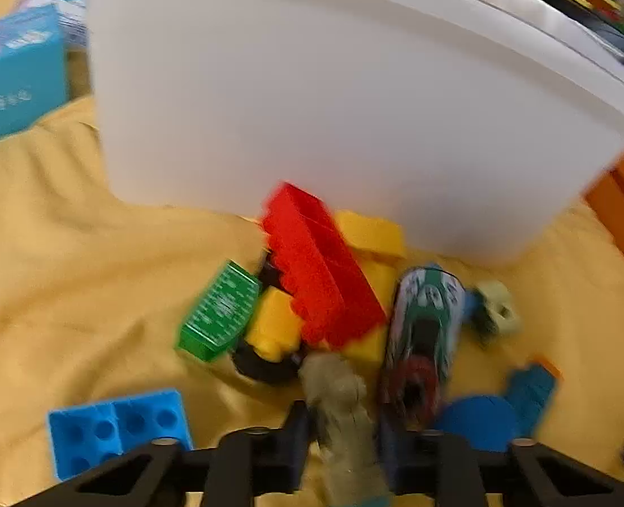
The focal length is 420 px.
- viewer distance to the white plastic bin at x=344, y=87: 5.9 inches.
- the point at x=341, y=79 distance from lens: 5.8 inches.
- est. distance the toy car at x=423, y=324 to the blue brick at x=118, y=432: 4.9 inches.
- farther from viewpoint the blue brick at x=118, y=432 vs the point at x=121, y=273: The point at x=121, y=273.
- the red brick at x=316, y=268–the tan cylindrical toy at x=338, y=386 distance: 1.7 inches.
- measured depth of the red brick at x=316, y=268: 5.9 inches.
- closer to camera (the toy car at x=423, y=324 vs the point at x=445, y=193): The toy car at x=423, y=324.
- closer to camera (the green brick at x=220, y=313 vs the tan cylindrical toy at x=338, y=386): The tan cylindrical toy.
